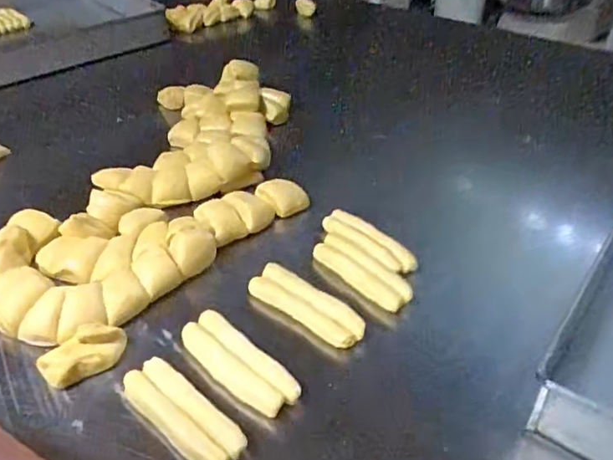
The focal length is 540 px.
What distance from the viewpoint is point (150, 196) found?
0.579m

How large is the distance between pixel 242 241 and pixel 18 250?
0.733 ft

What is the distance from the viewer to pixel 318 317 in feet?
1.490

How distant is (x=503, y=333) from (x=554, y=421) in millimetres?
88

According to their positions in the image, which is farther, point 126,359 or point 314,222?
point 314,222

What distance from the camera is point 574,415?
34.5cm

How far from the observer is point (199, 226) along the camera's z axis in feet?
1.726

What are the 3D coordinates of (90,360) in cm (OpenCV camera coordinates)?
(-16.8, 10.2, 41.5)

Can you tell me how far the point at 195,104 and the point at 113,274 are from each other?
1.161ft

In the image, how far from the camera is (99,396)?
40.7 centimetres

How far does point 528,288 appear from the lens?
0.443m

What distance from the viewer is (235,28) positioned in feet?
3.646

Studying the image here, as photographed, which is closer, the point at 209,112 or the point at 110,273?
the point at 110,273

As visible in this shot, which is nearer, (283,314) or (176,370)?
(176,370)

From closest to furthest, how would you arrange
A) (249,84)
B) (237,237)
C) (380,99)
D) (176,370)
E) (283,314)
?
(176,370) → (283,314) → (237,237) → (380,99) → (249,84)

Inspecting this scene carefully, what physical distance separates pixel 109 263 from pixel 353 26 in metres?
0.366

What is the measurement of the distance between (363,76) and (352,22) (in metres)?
0.113

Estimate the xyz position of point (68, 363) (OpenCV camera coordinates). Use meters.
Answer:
(-0.184, 0.103, 0.411)

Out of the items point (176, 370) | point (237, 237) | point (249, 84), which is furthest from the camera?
point (249, 84)

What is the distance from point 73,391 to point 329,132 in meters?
0.531

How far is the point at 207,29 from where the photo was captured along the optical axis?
112.4cm

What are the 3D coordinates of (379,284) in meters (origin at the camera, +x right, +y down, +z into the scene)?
(0.064, 0.049, 0.484)

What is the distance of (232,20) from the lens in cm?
114.0
